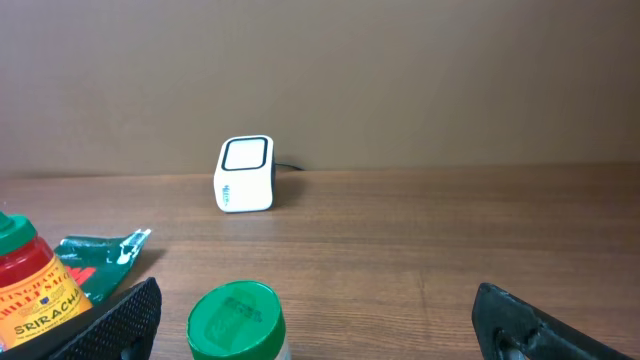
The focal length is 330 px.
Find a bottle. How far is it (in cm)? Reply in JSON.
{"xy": [43, 299], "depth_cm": 22.6}
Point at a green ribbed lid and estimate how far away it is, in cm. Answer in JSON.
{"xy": [236, 329], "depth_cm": 21.1}
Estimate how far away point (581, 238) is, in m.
0.400
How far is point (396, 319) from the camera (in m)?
0.310
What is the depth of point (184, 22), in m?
0.550
